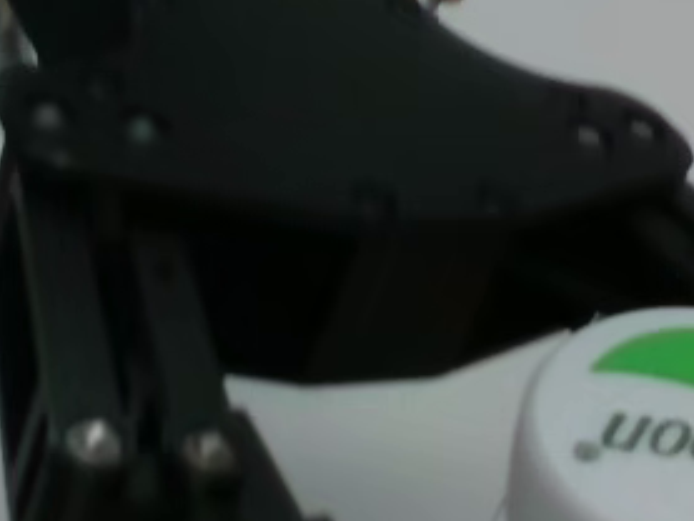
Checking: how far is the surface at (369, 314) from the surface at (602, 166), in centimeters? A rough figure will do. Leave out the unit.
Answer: 4
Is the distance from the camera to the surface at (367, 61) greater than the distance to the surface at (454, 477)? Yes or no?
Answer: No
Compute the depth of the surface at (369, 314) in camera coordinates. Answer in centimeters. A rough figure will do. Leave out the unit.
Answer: 18
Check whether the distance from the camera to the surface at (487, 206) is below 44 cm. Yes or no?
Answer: Yes
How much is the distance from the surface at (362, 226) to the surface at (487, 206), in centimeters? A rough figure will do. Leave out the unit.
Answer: 2
